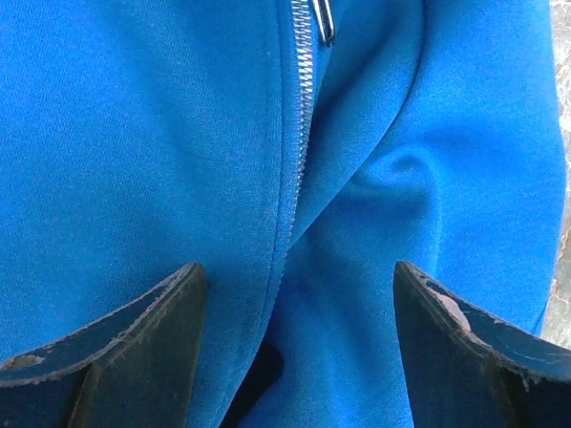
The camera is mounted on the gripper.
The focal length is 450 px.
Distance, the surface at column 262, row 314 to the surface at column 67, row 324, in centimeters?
6.5 cm.
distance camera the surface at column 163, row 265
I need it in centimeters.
15.2 cm.
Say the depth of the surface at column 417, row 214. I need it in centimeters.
18.0 cm.
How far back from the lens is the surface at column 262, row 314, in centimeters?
14.4 cm.
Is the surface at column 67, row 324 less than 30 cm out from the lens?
Yes.
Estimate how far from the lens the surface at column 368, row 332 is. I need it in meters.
0.167 m.
